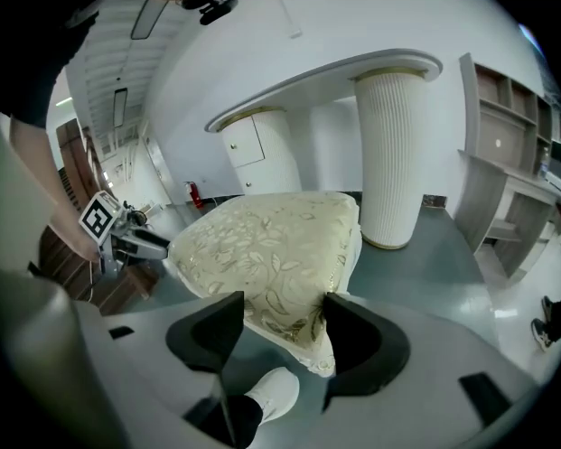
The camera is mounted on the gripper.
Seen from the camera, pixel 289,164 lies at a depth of 73.4 centimeters.
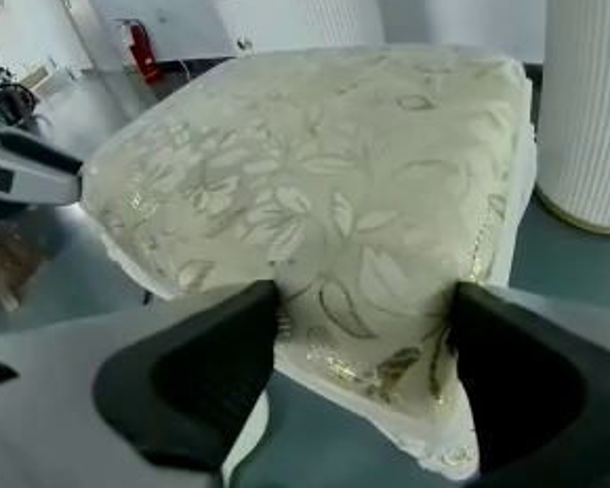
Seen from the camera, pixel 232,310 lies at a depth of 10.5 centimeters.
